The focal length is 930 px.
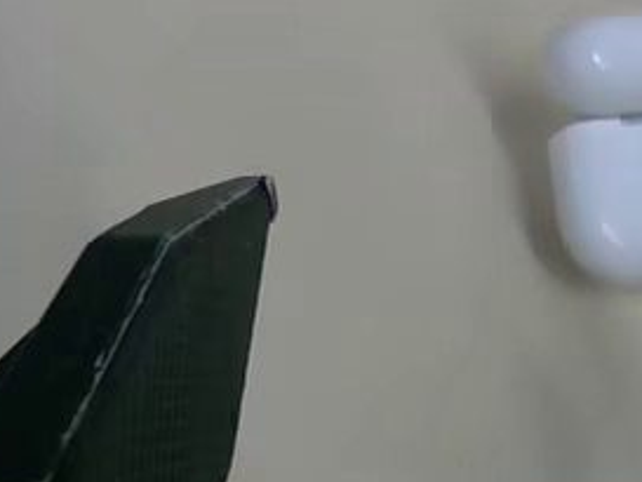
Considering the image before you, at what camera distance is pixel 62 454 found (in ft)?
0.201

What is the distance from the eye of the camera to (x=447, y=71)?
0.684 ft

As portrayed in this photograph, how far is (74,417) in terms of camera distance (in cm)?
6.3

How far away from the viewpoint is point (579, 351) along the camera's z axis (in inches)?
6.94
